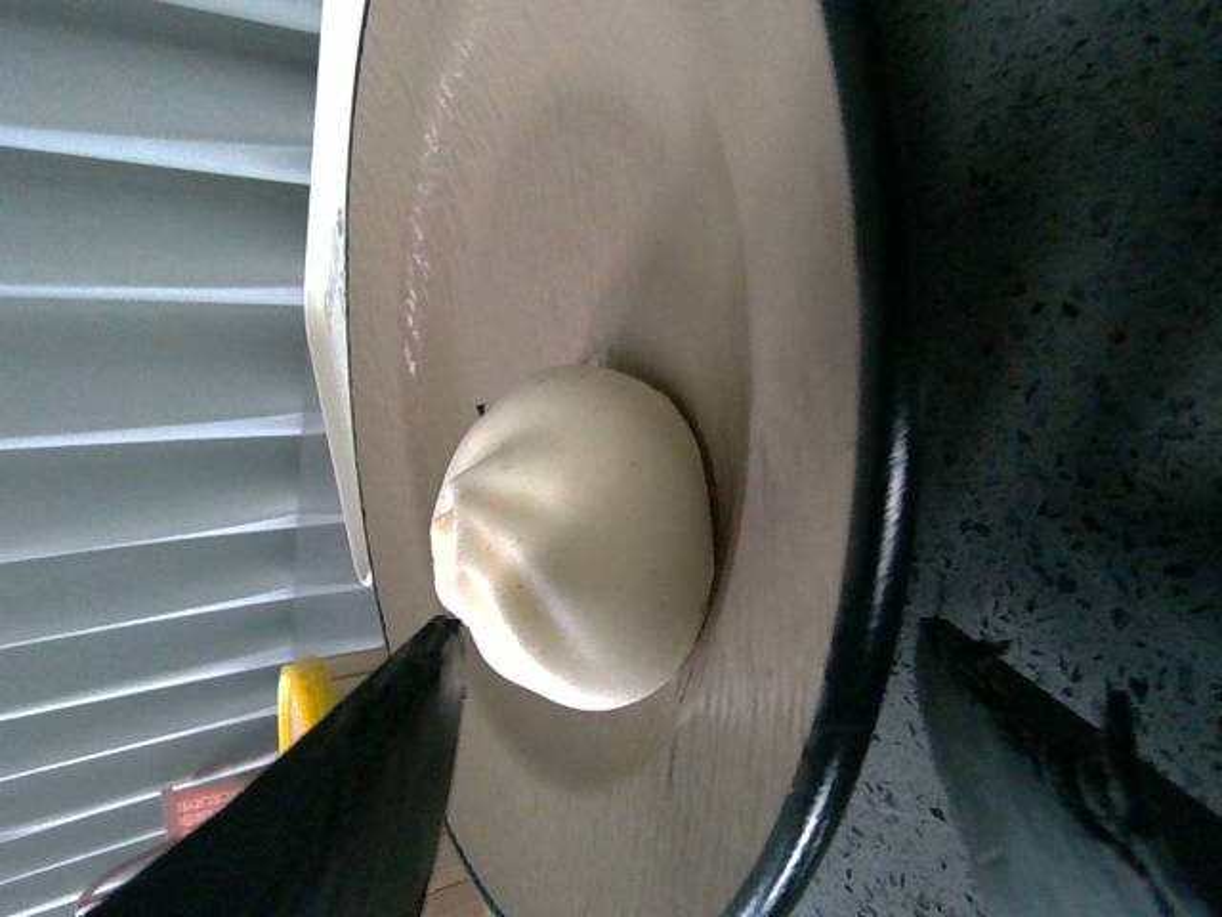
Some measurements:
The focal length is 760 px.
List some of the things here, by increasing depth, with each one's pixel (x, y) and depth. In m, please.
- beige plate: [659, 191]; 0.136 m
- yellow plastic object: [308, 692]; 0.317 m

